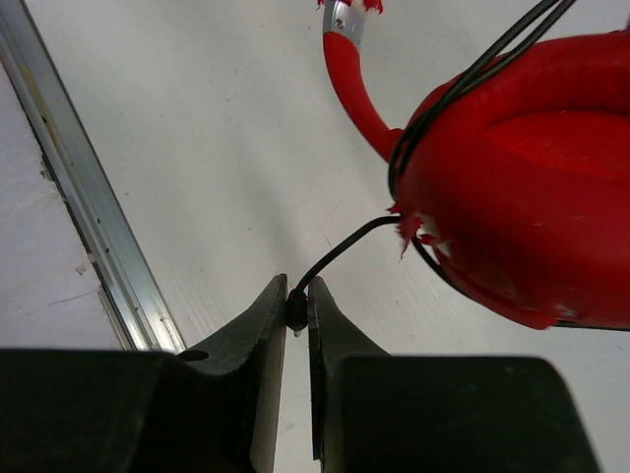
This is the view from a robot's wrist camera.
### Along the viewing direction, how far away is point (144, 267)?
34.9 cm

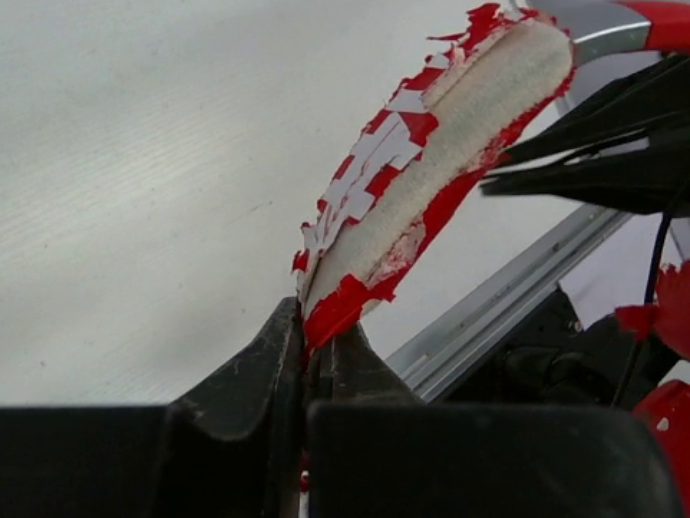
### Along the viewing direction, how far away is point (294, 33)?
44.1 cm

